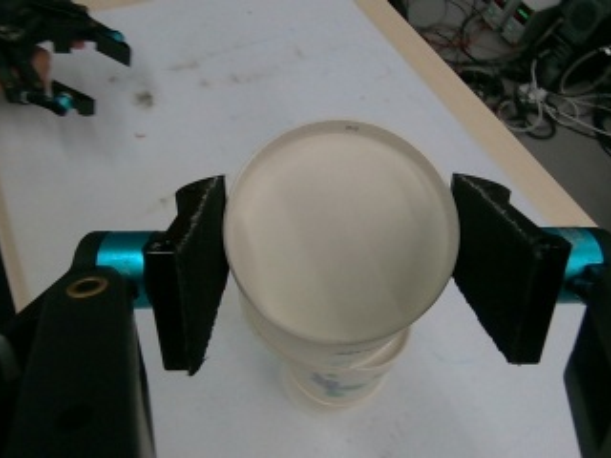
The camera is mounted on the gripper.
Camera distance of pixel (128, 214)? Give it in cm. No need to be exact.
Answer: 42 cm, roughly.
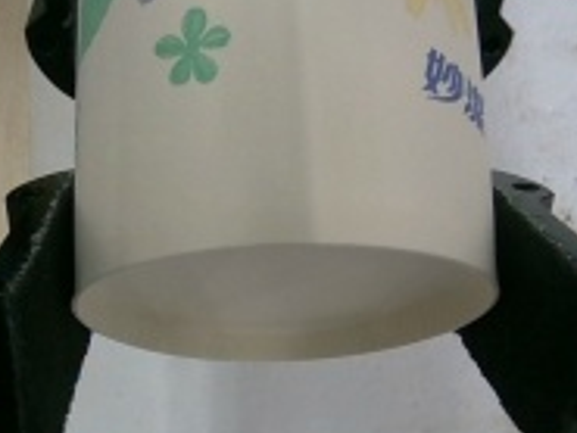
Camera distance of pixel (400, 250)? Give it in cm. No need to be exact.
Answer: 7 cm, roughly.
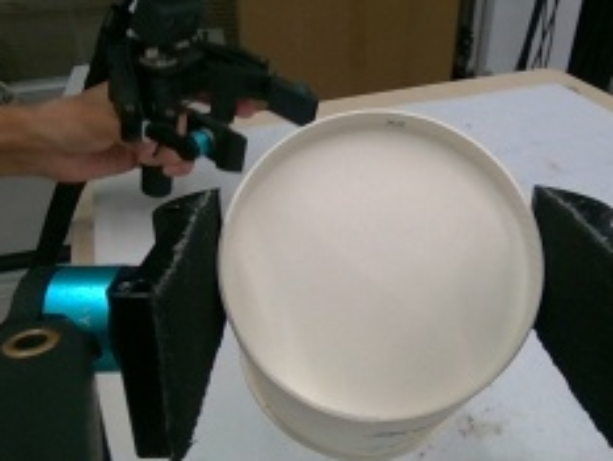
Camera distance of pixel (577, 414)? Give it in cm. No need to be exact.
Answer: 27 cm, roughly.
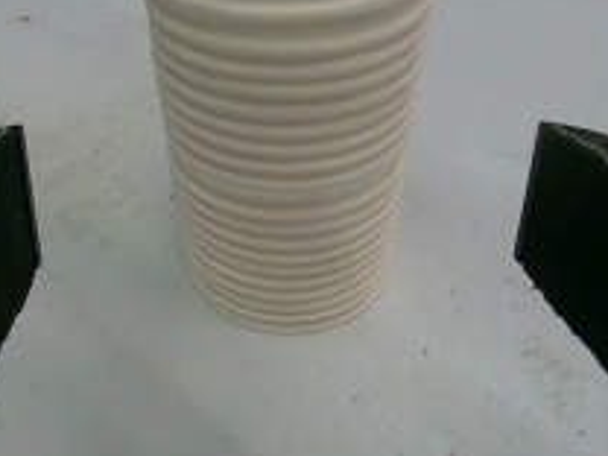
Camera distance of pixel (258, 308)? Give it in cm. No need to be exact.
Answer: 20 cm, roughly.
